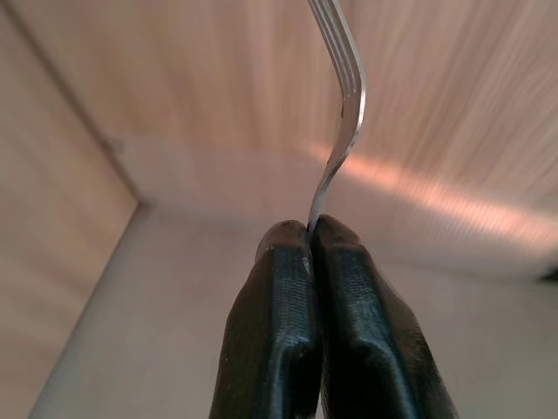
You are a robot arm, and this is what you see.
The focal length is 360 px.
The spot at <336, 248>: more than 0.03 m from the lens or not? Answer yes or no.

yes

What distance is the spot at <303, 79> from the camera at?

Depth: 0.492 m.

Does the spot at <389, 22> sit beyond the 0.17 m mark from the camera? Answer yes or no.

yes

